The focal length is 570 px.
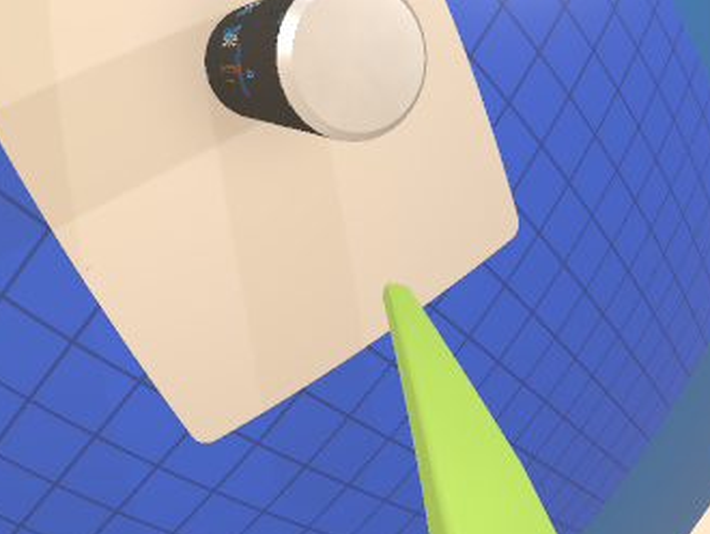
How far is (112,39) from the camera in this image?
10.32 inches

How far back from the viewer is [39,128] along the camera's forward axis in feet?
0.848

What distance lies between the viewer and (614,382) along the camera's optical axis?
1.963 feet

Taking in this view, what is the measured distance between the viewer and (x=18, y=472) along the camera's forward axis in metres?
0.315

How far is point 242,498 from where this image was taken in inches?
15.85

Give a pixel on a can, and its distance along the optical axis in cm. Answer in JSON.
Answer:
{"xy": [321, 59], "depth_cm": 19.6}

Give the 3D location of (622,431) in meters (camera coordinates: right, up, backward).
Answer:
(0.342, -0.213, -0.654)

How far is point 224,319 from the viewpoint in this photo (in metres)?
0.346

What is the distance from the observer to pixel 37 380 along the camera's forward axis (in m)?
0.302

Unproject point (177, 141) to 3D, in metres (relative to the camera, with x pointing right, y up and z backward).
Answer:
(-0.097, 0.069, -0.297)

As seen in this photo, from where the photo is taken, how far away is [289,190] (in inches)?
13.33
